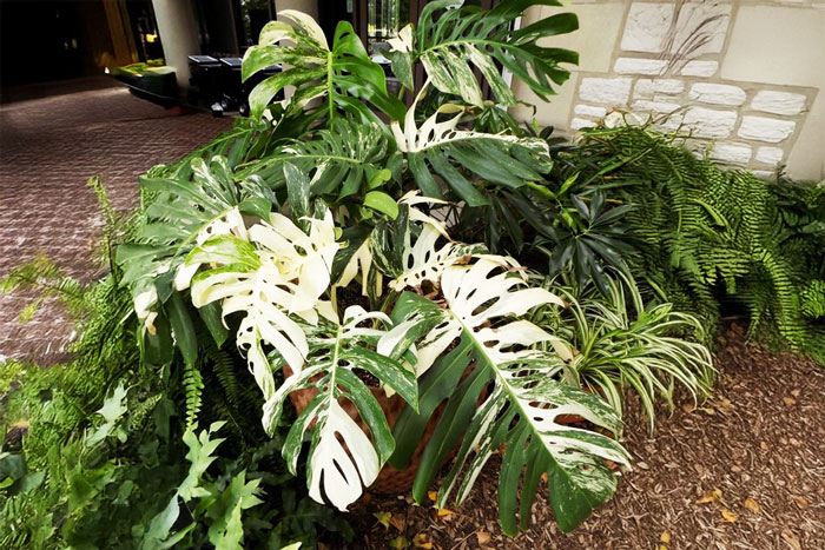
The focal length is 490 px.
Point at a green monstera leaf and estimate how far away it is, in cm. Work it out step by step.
Position in the image: (318, 70)
Edges: (250, 47), (403, 104)
Apparent size = sqrt((403 - 250)**2 + (104 - 47)**2) = 163 px
Physical size ~ 53.3 cm
Distance = focal length * physical size / apparent size = 490 * 53.3 / 163 = 160.2 cm
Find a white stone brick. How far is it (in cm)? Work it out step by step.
Position in the image: (717, 93)
Edges: (691, 91), (745, 97)
Apparent size = sqrt((745 - 691)**2 + (97 - 91)**2) = 54 px
Physical size ~ 26.1 cm
Distance = focal length * physical size / apparent size = 490 * 26.1 / 54 = 236.8 cm
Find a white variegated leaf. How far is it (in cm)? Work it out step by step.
Position in the image: (330, 415)
Edges: (330, 499), (358, 306)
Apparent size = sqrt((358 - 330)**2 + (499 - 306)**2) = 195 px
Physical size ~ 39.9 cm
Distance = focal length * physical size / apparent size = 490 * 39.9 / 195 = 100.3 cm
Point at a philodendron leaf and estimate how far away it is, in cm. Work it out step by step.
Position in the image: (502, 399)
Edges: (441, 277), (571, 527)
Apparent size = sqrt((571 - 441)**2 + (527 - 277)**2) = 282 px
Physical size ~ 62.0 cm
Distance = focal length * physical size / apparent size = 490 * 62.0 / 282 = 107.7 cm
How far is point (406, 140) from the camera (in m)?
1.533
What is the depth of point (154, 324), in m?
1.108
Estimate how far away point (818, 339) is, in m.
2.033
